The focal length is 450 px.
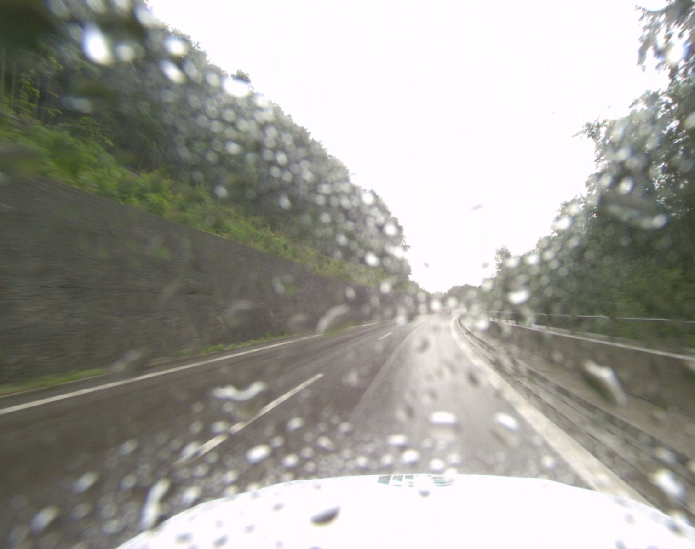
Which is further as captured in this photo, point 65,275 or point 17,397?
point 65,275

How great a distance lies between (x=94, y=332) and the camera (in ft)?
39.7

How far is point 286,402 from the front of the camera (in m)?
7.43

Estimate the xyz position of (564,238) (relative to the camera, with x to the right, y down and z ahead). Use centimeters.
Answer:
(1215, -195, 2350)

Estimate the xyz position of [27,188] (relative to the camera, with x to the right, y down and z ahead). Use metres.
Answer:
(-7.57, -1.98, 12.15)

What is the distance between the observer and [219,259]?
69.9 feet

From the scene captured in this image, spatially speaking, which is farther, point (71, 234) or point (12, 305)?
point (71, 234)

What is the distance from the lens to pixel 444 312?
63.7 m

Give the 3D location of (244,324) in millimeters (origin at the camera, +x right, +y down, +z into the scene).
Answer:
(-4438, 2297, 20821)

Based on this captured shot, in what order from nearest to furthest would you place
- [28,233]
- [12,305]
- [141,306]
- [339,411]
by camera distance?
[339,411]
[12,305]
[28,233]
[141,306]

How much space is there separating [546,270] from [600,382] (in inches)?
710

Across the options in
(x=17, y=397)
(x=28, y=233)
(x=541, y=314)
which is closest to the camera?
(x=17, y=397)

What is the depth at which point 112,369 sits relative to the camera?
37.3 ft

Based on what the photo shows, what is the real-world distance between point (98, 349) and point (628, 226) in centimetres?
3416

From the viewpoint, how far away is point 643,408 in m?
5.16

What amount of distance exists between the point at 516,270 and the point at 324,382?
42687 mm

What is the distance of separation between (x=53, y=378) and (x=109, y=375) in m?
1.37

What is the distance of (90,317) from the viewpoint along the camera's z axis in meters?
12.2

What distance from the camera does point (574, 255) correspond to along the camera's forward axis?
23925 millimetres

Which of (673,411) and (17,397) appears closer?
(673,411)

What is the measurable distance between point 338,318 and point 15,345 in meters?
29.3

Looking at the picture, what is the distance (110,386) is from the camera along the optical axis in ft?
31.8

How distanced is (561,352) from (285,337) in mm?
15990
